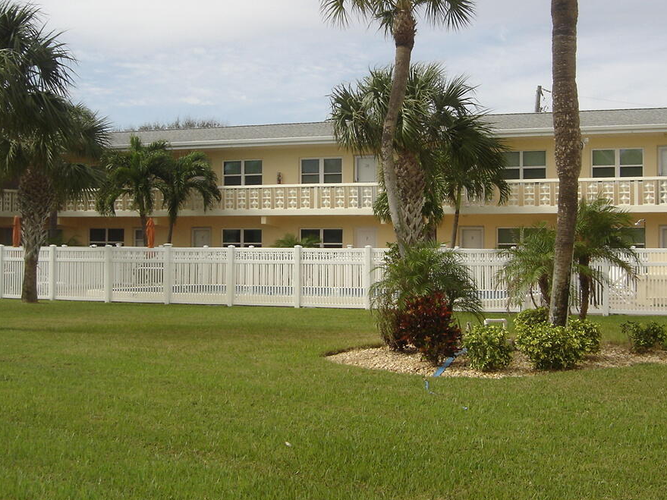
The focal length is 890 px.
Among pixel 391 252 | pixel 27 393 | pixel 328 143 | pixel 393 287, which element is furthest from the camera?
pixel 328 143

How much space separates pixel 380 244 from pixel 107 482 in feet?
87.1

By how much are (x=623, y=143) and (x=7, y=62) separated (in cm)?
2091

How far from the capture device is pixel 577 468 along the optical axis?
6597 millimetres

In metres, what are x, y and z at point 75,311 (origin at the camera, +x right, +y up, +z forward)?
(-6.33, -1.51, 21.73)

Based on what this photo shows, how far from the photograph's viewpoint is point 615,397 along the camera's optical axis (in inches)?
369

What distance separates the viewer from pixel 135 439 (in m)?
7.46

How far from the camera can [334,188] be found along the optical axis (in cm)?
3140

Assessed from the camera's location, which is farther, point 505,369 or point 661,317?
point 661,317

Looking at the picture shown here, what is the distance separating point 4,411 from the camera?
8.52m

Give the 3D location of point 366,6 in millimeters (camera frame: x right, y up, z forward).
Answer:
(575, 4288, 15446)

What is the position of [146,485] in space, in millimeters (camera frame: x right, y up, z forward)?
(-1290, -1629, 6168)

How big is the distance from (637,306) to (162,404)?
13896mm

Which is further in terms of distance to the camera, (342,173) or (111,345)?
(342,173)

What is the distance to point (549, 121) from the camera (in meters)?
29.7

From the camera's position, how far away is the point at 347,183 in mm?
31643

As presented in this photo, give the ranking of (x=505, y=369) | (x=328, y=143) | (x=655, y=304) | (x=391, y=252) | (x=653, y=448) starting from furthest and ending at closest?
(x=328, y=143) → (x=655, y=304) → (x=391, y=252) → (x=505, y=369) → (x=653, y=448)

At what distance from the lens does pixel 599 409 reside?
8.71m

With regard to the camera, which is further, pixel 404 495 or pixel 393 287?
pixel 393 287

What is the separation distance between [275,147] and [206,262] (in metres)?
10.3

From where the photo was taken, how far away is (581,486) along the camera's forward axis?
6159mm

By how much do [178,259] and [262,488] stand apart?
1892 cm

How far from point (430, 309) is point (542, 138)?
1928 centimetres
